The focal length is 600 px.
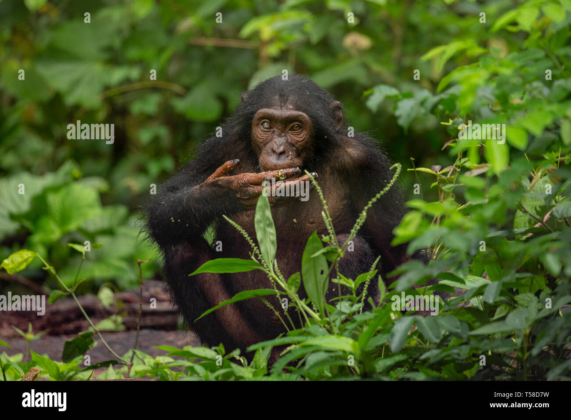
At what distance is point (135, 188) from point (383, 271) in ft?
20.8

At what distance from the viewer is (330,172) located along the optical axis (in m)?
4.19

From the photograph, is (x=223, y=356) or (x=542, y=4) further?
(x=223, y=356)

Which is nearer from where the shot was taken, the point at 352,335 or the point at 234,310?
the point at 352,335

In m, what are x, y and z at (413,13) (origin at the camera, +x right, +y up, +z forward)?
(1.98, 3.03, 9.19)

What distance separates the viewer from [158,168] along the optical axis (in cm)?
973

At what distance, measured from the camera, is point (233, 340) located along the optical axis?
162 inches

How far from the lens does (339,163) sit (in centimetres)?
418

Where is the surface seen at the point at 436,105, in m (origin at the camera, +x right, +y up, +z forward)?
(1.00, 0.70, 3.95)

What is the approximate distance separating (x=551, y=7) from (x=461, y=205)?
4.48 ft

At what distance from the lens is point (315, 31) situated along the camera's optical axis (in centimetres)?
787

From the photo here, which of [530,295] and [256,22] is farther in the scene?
[256,22]

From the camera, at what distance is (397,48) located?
9.14m

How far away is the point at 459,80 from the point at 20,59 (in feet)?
30.9

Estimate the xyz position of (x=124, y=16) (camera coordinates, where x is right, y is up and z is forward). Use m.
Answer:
(-2.71, 3.26, 10.06)

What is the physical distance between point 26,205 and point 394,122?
5.59 m

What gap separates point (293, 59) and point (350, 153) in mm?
5458

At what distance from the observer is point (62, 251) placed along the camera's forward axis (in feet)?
26.6

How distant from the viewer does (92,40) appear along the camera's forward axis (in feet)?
30.6

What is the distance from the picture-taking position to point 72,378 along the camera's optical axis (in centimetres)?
373

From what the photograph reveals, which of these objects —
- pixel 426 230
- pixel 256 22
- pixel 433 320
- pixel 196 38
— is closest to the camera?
pixel 426 230

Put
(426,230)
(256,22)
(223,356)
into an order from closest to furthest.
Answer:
1. (426,230)
2. (223,356)
3. (256,22)

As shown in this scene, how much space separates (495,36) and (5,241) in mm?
7772
